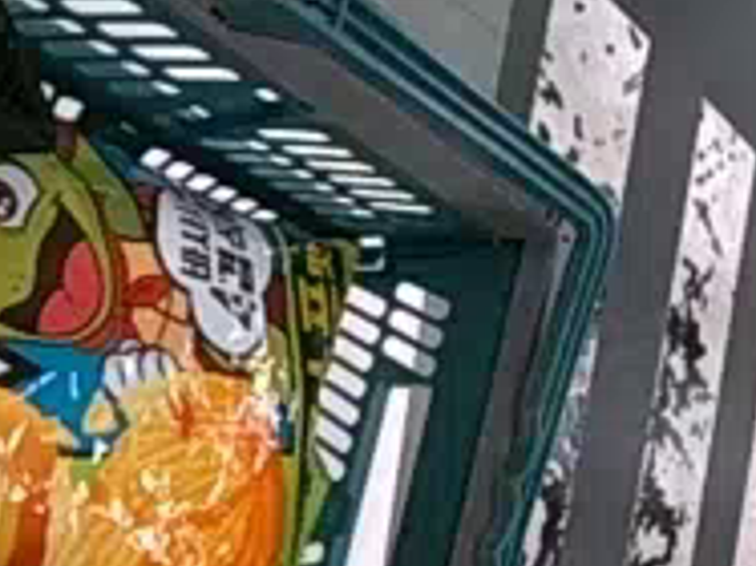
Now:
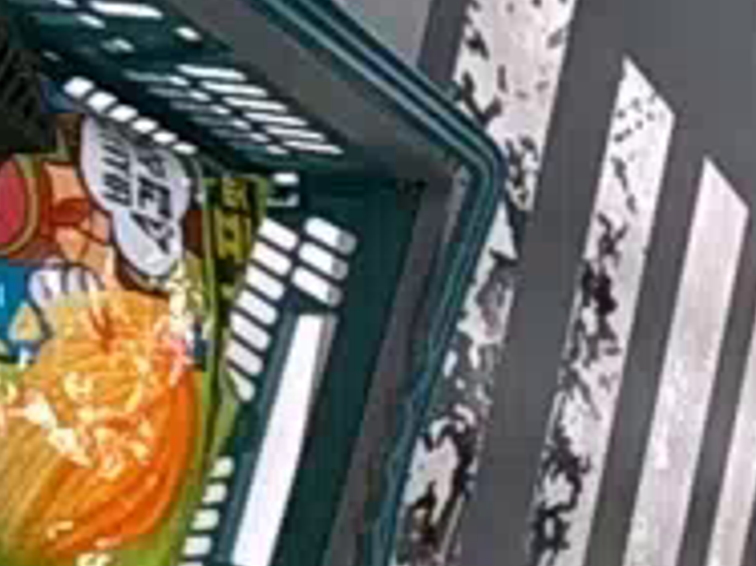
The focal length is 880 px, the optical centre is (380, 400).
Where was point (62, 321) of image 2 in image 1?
[139, 409]
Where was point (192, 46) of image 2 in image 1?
[272, 108]
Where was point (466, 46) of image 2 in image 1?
[540, 97]
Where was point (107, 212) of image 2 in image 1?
[185, 288]
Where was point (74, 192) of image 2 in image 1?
[151, 269]
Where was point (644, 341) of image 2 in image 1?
[737, 386]
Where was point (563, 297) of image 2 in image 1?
[650, 344]
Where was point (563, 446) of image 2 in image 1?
[656, 498]
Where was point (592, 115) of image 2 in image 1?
[671, 159]
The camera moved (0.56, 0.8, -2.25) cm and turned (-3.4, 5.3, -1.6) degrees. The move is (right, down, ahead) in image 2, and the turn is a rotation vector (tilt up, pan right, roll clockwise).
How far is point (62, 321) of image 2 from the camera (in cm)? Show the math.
Match in image 1: (139, 409)
Lens distortion: small
Without the rotation = (139, 409) rotated by (3.4, -5.3, 1.6) degrees = (49, 348)
Disparity in y = 348 - 321 = 27 px
Pixels from centre = 348 - 400 = -52 px
Depth = (focal length × move down - pixels from centre × move ahead) / disparity = (880 × 0.8 - (-52) × (-2.25)) / 27 = (704 - 117) / 27 = 587 / 27 = 21.7 cm
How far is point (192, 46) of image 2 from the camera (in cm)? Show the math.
Match in image 1: (272, 108)
Lens distortion: small
Without the rotation = (272, 108) rotated by (3.4, -5.3, 1.6) degrees = (194, 39)
Disparity in y = 39 - 46 = -7 px, too small to triangulate
Estimated depth ≈ 22.7 cm
